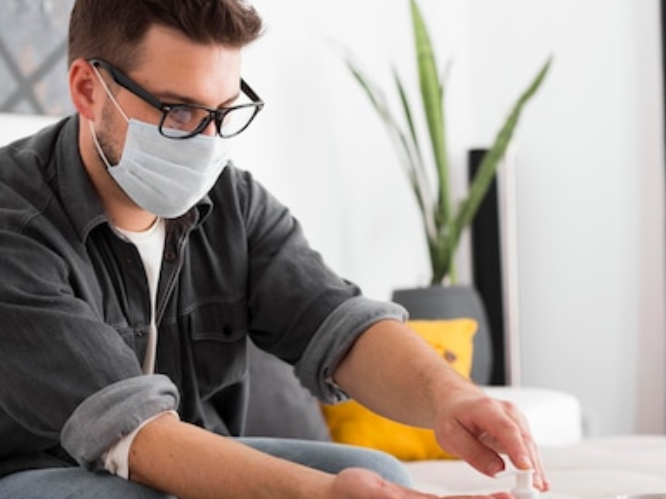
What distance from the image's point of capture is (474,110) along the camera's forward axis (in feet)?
14.8

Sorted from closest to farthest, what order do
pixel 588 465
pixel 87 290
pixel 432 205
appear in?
1. pixel 87 290
2. pixel 588 465
3. pixel 432 205

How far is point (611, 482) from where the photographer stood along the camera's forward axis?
2.29 metres

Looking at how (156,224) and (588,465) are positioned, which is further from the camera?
(588,465)

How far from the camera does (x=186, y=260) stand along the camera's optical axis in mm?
1810

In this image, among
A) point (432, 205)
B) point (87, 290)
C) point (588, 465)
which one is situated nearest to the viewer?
point (87, 290)

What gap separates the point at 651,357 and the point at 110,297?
8.93ft

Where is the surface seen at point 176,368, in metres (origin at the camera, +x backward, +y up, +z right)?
(-1.78, -0.15, -0.19)

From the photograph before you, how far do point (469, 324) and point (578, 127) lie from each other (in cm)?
131

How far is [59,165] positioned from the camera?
170cm

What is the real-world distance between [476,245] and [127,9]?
2.68 metres

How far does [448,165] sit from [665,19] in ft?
2.36

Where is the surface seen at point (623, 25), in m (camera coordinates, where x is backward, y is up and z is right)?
(-4.16, 0.64, 0.82)

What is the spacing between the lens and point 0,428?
162 cm

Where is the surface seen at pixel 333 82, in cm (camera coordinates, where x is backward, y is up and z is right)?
(-392, 45, 0)

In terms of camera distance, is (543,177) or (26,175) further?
(543,177)

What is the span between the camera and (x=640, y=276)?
13.6 ft

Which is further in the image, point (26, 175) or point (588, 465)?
point (588, 465)

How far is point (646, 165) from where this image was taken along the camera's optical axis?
13.6 ft

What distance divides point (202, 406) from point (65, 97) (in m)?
1.47

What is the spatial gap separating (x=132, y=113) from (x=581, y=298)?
277cm

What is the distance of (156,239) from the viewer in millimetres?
1781

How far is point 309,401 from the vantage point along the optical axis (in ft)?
8.80
